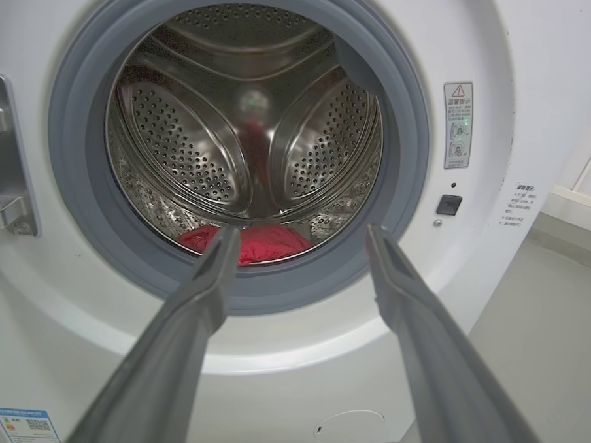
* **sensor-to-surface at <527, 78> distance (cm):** 25.6
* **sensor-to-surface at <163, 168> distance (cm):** 69.4
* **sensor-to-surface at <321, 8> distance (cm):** 23.4
